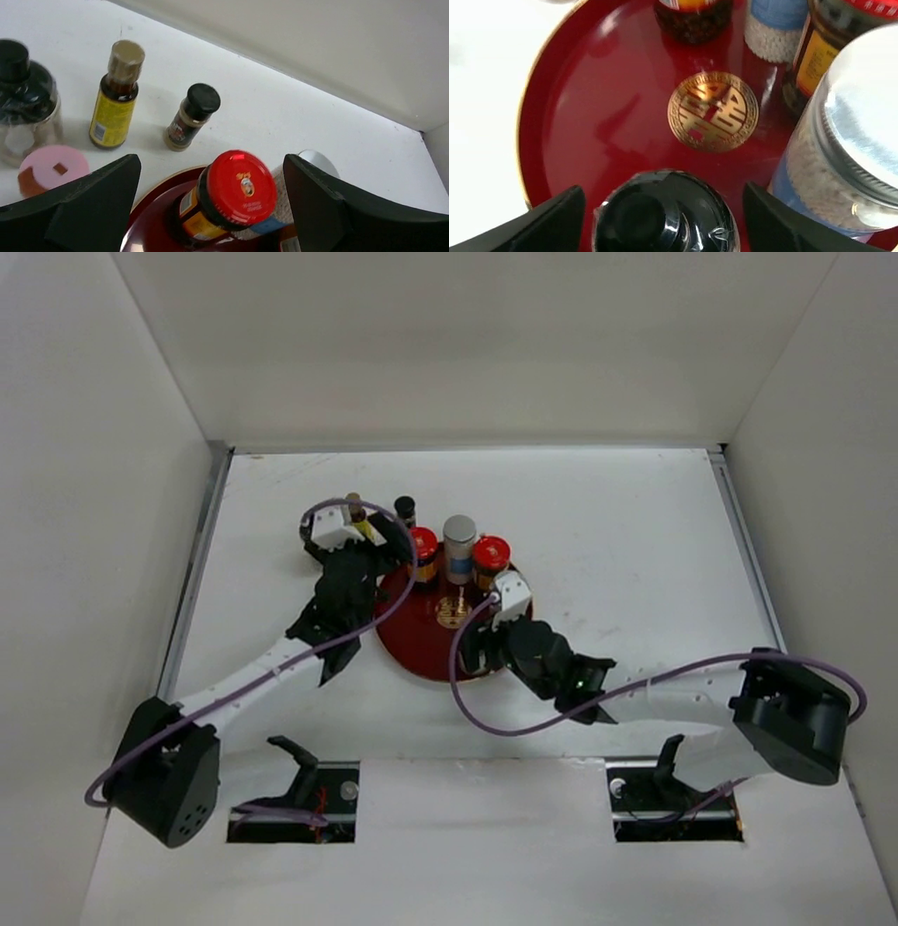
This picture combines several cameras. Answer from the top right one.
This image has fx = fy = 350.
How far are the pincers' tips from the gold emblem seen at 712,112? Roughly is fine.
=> 135 millimeters
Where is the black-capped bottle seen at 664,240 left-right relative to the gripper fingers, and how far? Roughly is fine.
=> 2 millimeters right
